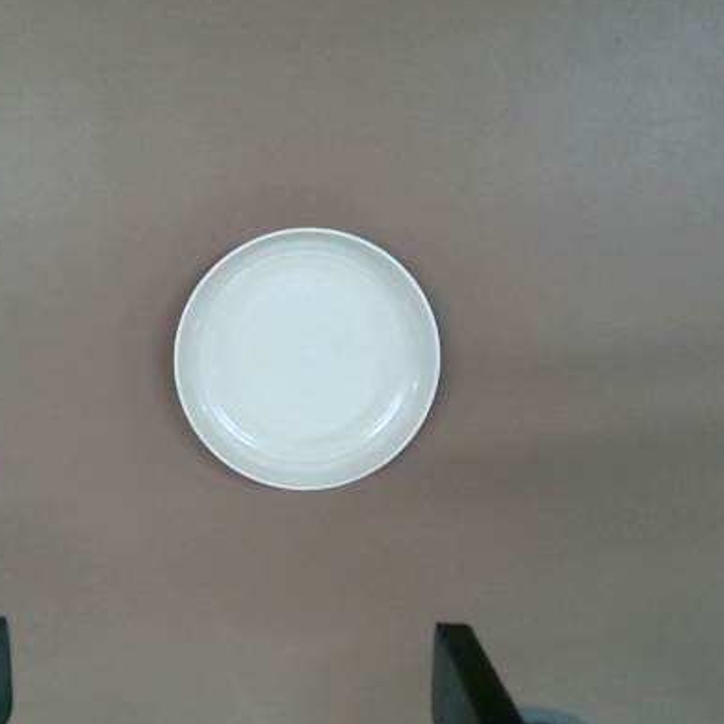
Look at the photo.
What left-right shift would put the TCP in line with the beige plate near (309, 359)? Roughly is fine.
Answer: Right 4 cm
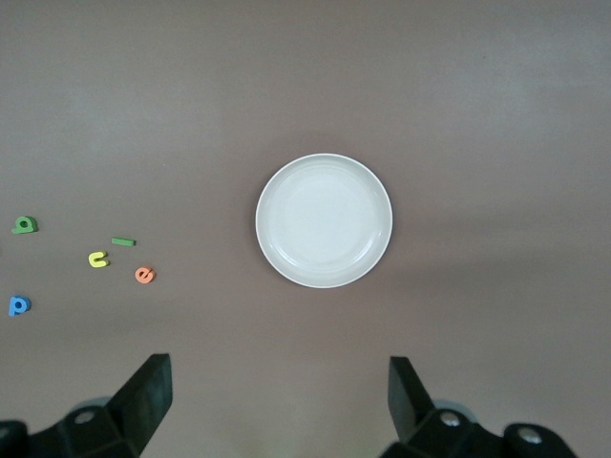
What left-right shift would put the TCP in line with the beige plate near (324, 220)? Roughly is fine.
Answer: Right 4 cm
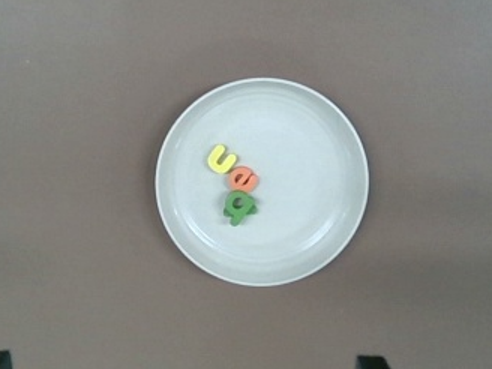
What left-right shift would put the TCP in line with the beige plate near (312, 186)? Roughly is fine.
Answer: Right 10 cm
